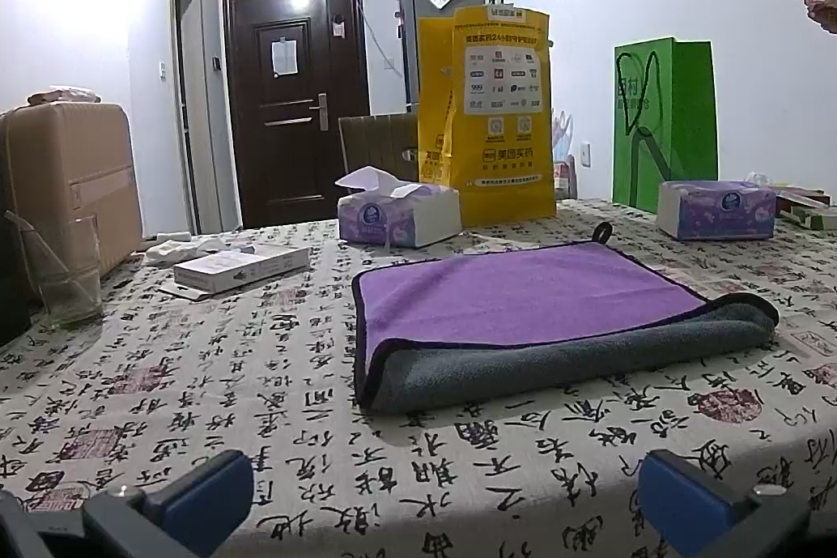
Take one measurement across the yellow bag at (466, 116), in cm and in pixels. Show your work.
Actual size ≈ 19.4 cm
Edges: (418, 118), (550, 113)
Size in pixels = sqrt((550 - 418)^2 + (118 - 113)^2) = 132 px
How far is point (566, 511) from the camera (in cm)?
26.0
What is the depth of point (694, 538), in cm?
11.1
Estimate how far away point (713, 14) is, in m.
1.260
